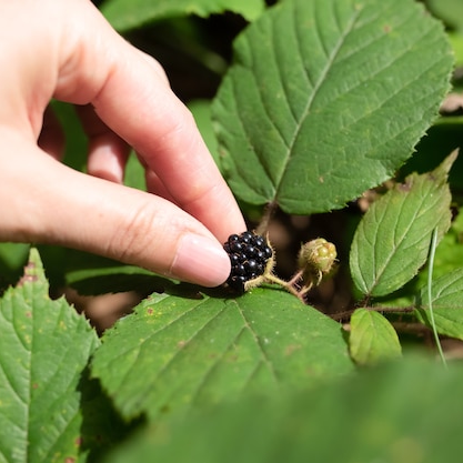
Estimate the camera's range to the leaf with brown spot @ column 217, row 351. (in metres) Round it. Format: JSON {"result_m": 0.21}
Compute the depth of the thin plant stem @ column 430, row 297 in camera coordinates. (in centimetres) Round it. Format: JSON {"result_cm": 23}
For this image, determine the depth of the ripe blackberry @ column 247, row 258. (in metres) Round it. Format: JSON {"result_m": 0.24}
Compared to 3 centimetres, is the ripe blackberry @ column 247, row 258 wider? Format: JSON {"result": false}
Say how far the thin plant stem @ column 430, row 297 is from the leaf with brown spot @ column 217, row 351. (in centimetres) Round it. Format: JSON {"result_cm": 6}
